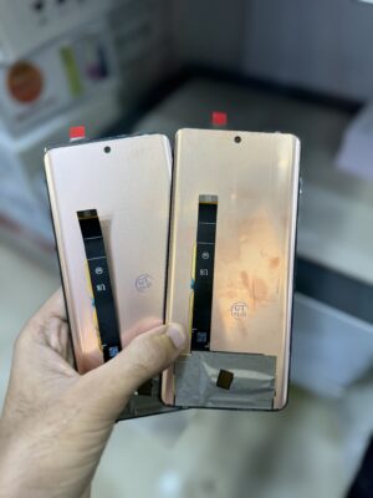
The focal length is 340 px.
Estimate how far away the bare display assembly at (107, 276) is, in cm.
19.9
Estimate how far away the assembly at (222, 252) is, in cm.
19.8
